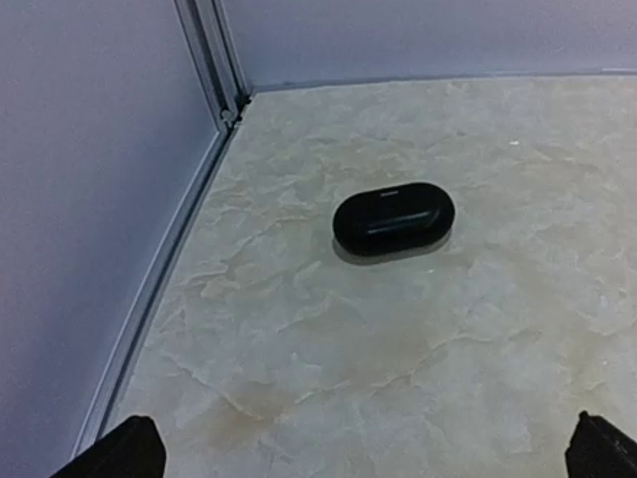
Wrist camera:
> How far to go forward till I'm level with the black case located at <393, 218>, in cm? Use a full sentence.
Depth-wise, along the approach, the black case located at <393, 218> lies in front of the fingers by 17.1 cm.
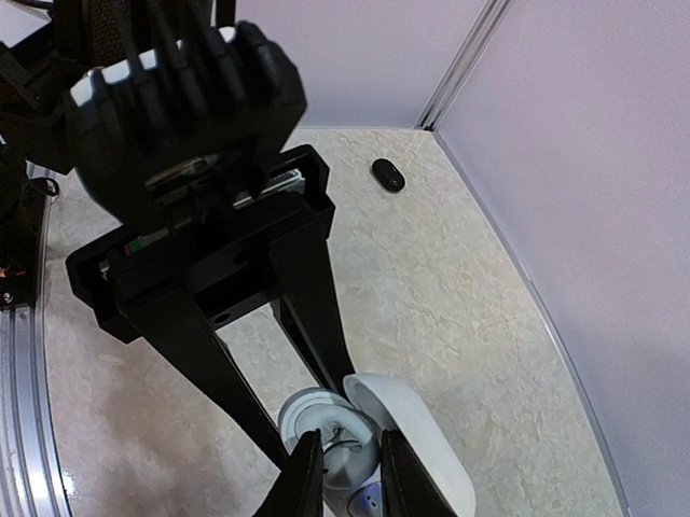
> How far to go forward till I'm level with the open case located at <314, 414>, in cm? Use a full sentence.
Depth-wise, along the approach, the open case located at <314, 414> lies in front of the fingers by 0.7 cm.
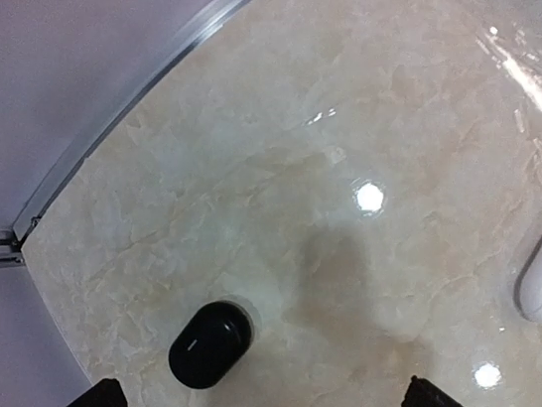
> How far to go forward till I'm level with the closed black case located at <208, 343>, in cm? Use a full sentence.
Depth-wise, along the approach, the closed black case located at <208, 343> lies in front of the fingers by 9.0 cm.
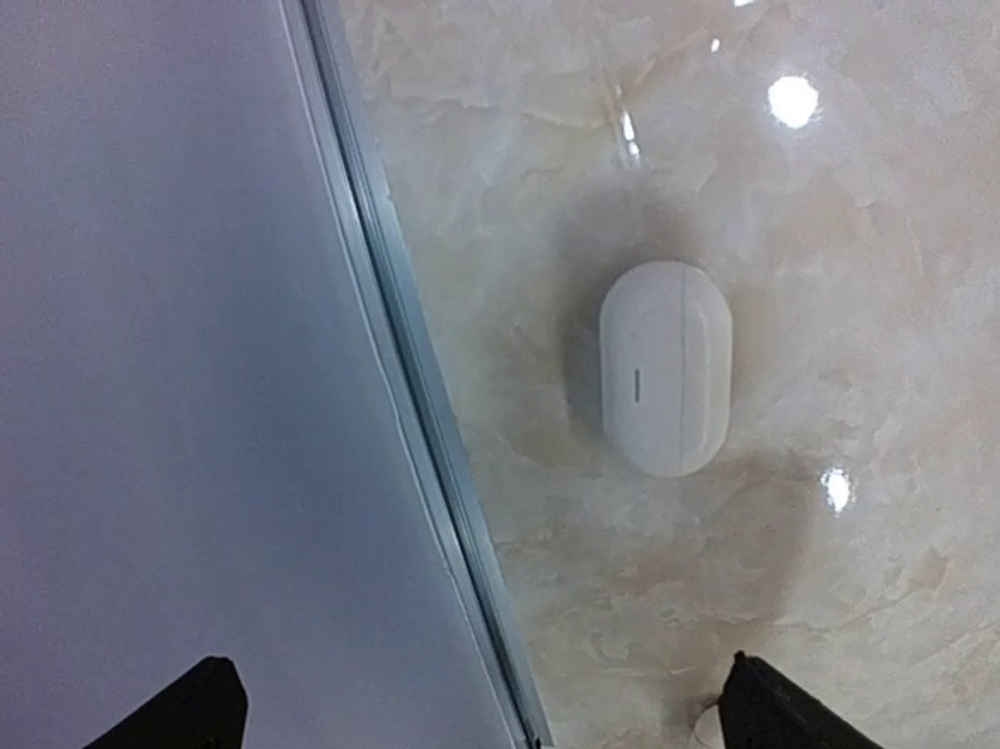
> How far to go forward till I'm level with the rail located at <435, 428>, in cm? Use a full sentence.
Depth-wise, along the approach, the rail located at <435, 428> lies in front of the fingers by 15.0 cm.
